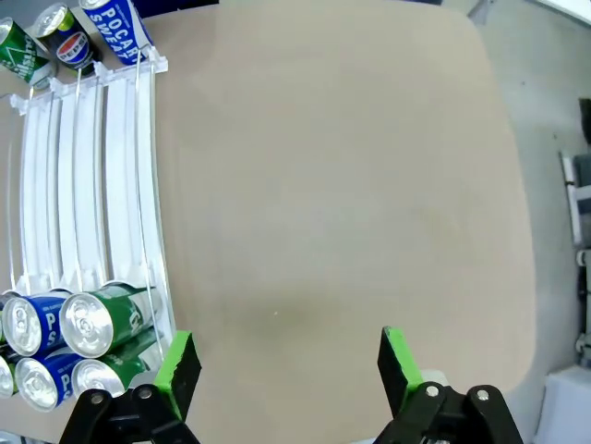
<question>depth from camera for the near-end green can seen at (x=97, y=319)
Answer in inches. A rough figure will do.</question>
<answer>9 in.</answer>
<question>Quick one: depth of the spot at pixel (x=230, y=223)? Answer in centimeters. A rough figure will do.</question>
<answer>37 cm.</answer>
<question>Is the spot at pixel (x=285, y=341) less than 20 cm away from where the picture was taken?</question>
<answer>No.</answer>
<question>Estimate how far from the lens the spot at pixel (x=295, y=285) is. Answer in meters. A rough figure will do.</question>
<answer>0.37 m.</answer>
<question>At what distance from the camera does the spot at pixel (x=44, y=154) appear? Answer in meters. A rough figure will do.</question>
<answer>0.35 m.</answer>
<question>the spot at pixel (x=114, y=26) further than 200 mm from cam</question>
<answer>Yes.</answer>
